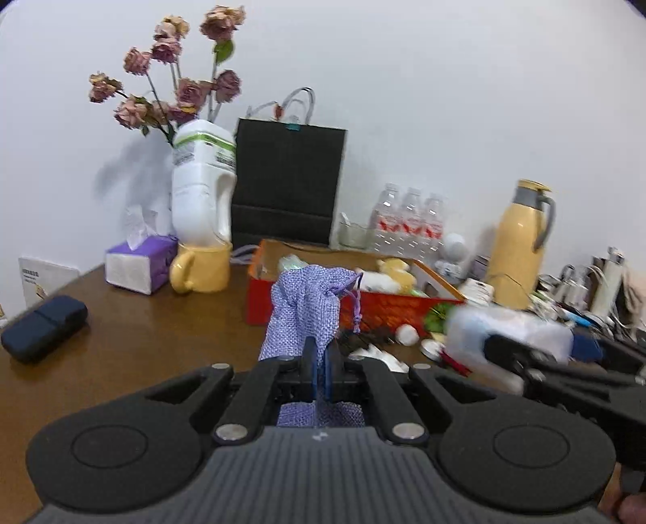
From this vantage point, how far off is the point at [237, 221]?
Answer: 66 centimeters.
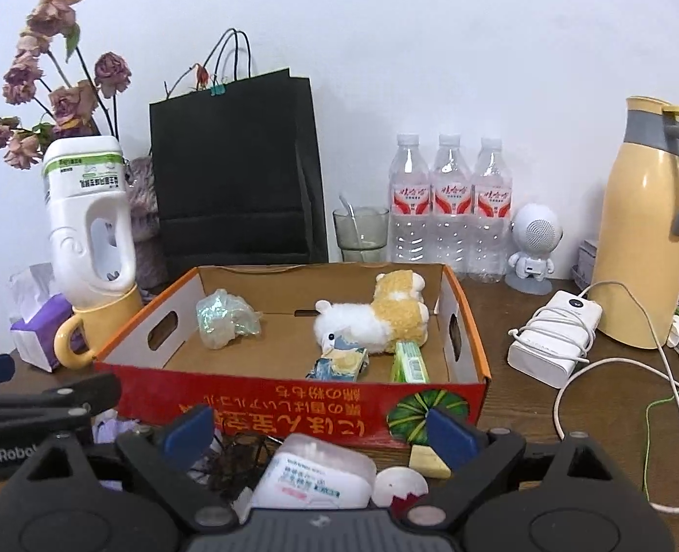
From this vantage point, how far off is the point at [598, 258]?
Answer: 40 centimeters.
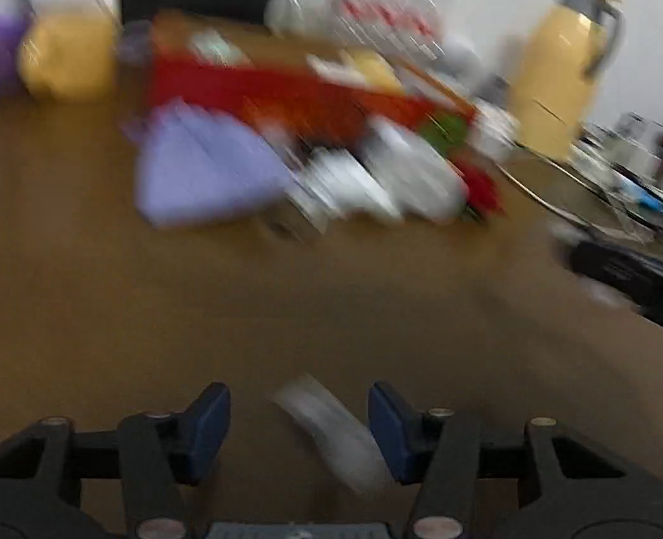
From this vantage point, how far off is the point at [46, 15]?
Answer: 35 centimeters.
